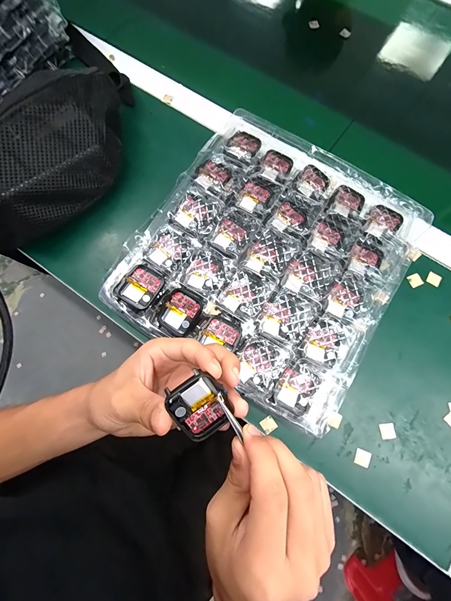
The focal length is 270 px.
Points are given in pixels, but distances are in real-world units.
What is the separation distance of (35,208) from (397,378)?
46.2cm

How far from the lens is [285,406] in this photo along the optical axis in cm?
26.0

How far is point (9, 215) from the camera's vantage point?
30.7cm

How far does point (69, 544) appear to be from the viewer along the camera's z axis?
0.277 meters

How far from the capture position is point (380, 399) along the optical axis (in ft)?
0.995

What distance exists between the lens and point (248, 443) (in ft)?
0.574

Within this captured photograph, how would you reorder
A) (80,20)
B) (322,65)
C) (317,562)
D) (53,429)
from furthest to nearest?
(322,65), (80,20), (53,429), (317,562)

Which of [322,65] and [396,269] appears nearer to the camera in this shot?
[396,269]

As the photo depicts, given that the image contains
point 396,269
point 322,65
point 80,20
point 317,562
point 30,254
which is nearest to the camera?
point 317,562

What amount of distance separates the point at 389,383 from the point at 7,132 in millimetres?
493

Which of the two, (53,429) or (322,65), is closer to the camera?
(53,429)

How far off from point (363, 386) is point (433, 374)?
8.3 cm

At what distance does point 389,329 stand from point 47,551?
16.96 inches

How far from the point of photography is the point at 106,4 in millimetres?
417

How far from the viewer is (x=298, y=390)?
26.1cm

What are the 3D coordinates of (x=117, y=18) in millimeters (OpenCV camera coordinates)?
(-179, -467, 443)

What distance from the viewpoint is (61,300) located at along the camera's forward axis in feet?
3.428

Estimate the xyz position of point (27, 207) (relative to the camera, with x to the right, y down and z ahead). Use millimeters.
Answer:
(-225, -106, 305)

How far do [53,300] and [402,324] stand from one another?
1153 mm

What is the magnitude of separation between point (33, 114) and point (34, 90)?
0.083ft

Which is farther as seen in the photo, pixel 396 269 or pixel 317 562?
pixel 396 269

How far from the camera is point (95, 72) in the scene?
341mm

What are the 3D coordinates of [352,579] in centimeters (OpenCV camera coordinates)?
(40.9, 90.3, 86.5)
